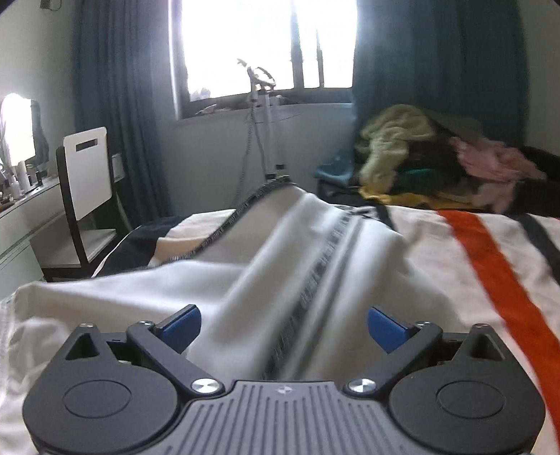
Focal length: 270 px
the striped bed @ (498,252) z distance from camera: 366 mm
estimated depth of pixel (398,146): 1145 mm
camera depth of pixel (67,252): 1088 mm
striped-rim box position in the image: not in the image
